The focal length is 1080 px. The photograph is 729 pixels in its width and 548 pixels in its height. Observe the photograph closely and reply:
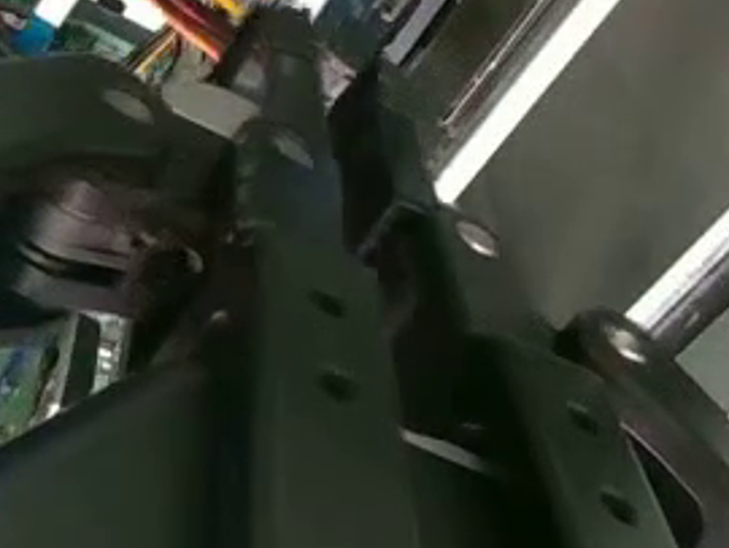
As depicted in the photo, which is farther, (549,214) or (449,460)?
(549,214)

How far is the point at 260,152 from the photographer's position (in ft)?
0.379

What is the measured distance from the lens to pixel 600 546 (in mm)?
83

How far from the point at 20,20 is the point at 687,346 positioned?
7.20 inches

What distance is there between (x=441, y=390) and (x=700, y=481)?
0.026 meters

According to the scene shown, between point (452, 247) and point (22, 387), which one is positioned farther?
point (22, 387)

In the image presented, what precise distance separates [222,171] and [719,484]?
0.058 m

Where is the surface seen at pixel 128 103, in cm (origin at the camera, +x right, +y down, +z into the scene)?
(-2.5, -1.8, 11.0)

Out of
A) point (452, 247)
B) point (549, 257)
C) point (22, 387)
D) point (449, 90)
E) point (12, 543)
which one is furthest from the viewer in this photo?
point (22, 387)

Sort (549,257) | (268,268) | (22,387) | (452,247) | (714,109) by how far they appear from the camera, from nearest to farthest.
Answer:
(268,268), (452,247), (714,109), (549,257), (22,387)

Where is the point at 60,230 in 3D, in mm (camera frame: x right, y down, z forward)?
(-30, -4, 104)

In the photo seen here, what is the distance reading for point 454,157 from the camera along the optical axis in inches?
7.62

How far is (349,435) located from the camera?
0.078 m

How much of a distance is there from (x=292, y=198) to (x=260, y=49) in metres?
0.037

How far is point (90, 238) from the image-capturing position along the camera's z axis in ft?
0.347

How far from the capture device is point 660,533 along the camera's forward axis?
0.089 meters

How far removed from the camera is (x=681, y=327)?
0.652 feet

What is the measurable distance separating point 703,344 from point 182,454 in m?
0.139

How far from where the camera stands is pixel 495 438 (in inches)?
3.86

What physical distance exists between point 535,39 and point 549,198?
0.337 feet

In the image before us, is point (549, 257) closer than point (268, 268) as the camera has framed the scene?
No

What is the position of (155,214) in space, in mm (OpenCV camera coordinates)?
(-21, -6, 108)

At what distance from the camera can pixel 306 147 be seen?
0.123 m
